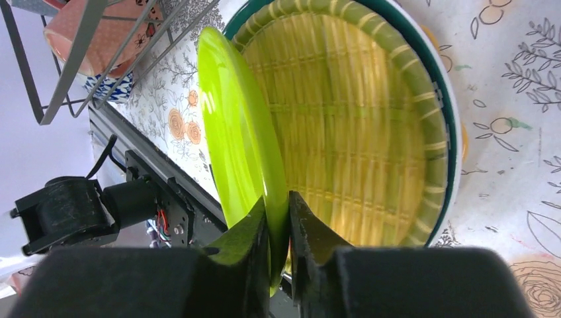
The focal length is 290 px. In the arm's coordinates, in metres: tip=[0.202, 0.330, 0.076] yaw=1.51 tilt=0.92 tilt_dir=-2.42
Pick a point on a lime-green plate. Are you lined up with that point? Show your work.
Lime-green plate: at (244, 152)
Spot straight below the gripper: (330, 177)
Gap right in the picture ≈ -0.048 m
Gap up in the picture ≈ 0.013 m
Picture right, in the arm's axes = (cos(yaw), sin(yaw)) = (cos(1.51), sin(1.51)) = (0.061, 0.998)
Picture up, in the arm's axes = (-sin(yaw), cos(yaw)) = (-0.998, 0.061)
Move = gap right × picture right + gap up × picture up = -0.048 × (0.061, 0.998) + 0.013 × (-0.998, 0.061) = (-0.016, -0.047) m
Goal = tip + move = (0.202, 0.330) + (-0.016, -0.047) = (0.186, 0.283) m
Distance to move = √((-0.016)² + (-0.047)²) = 0.050 m
Lined up (within 0.02 m)? 0.050 ≥ 0.02, so no
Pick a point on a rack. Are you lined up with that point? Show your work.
Rack: at (45, 118)
Spot straight below the gripper: (330, 177)
Gap right in the picture ≈ -0.325 m
Gap up in the picture ≈ 0.020 m
Picture right, in the arm's axes = (cos(yaw), sin(yaw)) = (cos(1.51), sin(1.51)) = (0.061, 0.998)
Picture up, in the arm's axes = (-sin(yaw), cos(yaw)) = (-0.998, 0.061)
Move = gap right × picture right + gap up × picture up = -0.325 × (0.061, 0.998) + 0.020 × (-0.998, 0.061) = (-0.040, -0.323) m
Goal = tip + move = (0.202, 0.330) + (-0.040, -0.323) = (0.162, 0.007) m
Distance to move = √((-0.040)² + (-0.323)²) = 0.325 m
Lined up (within 0.02 m)? 0.325 ≥ 0.02, so no
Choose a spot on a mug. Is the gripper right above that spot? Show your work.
Mug: at (114, 29)
Spot straight below the gripper: (330, 177)
Gap right in the picture ≈ -0.201 m
Gap up in the picture ≈ 0.104 m
Picture right, in the arm's axes = (cos(yaw), sin(yaw)) = (cos(1.51), sin(1.51)) = (0.061, 0.998)
Picture up, in the arm's axes = (-sin(yaw), cos(yaw)) = (-0.998, 0.061)
Move = gap right × picture right + gap up × picture up = -0.201 × (0.061, 0.998) + 0.104 × (-0.998, 0.061) = (-0.116, -0.194) m
Goal = tip + move = (0.202, 0.330) + (-0.116, -0.194) = (0.086, 0.136) m
Distance to move = √((-0.116)² + (-0.194)²) = 0.226 m
Lined up (within 0.02 m)? 0.226 ≥ 0.02, so no
